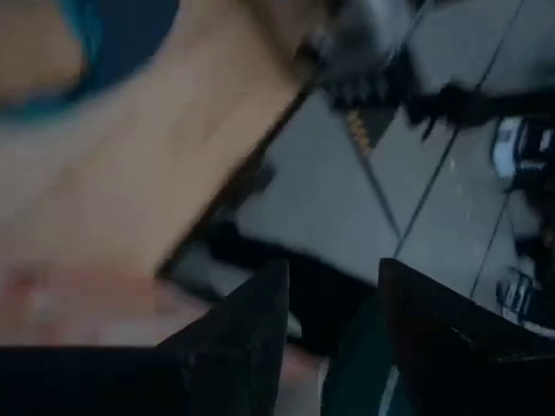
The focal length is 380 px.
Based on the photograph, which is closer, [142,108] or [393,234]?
[142,108]

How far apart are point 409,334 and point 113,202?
0.400 metres

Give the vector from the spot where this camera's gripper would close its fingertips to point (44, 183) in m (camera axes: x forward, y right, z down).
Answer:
(0.267, -0.242, -0.044)

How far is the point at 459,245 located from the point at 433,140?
1.163m

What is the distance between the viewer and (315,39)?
0.493m

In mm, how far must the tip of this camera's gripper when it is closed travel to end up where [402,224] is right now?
2563

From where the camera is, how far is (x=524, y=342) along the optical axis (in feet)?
0.188

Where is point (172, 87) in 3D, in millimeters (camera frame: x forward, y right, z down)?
(452, -123, -143)

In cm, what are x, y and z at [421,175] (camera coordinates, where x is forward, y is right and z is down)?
(263.9, 104.3, -23.8)

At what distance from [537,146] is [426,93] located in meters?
3.402

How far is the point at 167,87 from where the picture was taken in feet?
1.470

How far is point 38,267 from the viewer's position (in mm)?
380

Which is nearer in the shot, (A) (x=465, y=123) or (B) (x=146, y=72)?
(B) (x=146, y=72)

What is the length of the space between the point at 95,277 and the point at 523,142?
13.431 ft

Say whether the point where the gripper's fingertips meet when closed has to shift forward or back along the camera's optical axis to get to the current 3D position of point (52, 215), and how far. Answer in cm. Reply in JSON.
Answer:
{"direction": "forward", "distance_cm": 27.5}

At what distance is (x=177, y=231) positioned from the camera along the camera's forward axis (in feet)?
1.572

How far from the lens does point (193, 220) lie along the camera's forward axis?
1.616 ft

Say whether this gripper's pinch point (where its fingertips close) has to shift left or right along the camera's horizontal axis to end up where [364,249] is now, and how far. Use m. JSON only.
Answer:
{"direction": "right", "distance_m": 0.503}

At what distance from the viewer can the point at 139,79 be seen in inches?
16.73

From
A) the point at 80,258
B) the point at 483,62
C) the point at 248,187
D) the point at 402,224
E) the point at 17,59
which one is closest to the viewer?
the point at 17,59

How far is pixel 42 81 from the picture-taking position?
354 mm

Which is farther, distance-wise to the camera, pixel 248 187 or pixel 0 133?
pixel 248 187

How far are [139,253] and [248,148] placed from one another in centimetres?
20.5

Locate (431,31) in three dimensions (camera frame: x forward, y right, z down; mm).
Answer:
(2459, 1045, -1193)

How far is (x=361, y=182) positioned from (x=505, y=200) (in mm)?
2898

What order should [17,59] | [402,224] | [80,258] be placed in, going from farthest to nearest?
[402,224] → [80,258] → [17,59]

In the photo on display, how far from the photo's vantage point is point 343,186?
1.978 m
